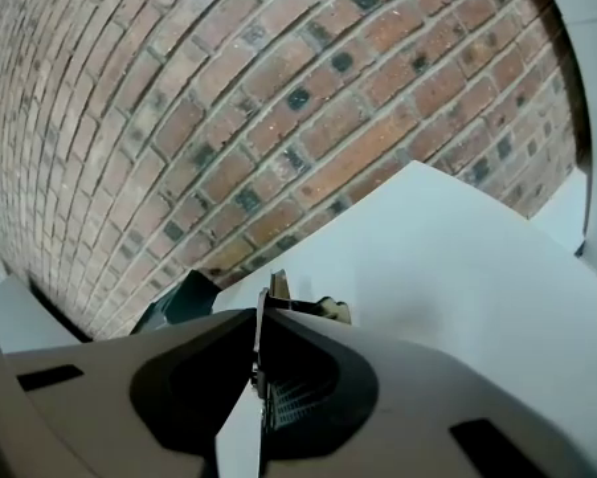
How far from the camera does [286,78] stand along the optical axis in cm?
23.3

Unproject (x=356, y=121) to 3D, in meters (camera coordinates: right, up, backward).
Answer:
(0.094, 0.174, -0.270)

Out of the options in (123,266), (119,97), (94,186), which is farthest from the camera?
(123,266)

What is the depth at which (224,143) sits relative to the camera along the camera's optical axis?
0.28 meters

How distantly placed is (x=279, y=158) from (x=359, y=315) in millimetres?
244

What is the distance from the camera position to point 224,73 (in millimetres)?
221

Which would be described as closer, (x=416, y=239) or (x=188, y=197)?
(x=416, y=239)

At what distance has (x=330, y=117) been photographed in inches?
10.50

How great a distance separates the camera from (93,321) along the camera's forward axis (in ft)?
2.12

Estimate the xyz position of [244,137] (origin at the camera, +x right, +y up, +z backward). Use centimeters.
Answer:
(-8.2, 15.9, -27.7)

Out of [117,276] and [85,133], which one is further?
[117,276]

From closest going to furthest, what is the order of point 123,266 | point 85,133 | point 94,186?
point 85,133, point 94,186, point 123,266

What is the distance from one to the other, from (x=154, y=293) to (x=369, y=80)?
696 mm

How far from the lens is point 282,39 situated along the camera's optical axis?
200 millimetres

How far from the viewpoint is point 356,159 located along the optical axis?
0.30m

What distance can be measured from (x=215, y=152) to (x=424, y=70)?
0.37 meters

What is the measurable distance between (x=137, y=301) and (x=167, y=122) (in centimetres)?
56.3

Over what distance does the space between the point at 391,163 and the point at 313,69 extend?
0.628ft

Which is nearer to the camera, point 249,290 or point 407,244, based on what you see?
point 407,244

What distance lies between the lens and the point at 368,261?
0.727 ft

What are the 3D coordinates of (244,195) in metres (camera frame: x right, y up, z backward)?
(-0.094, 0.075, -0.331)

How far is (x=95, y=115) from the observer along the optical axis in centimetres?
22.2

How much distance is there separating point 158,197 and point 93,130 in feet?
0.70
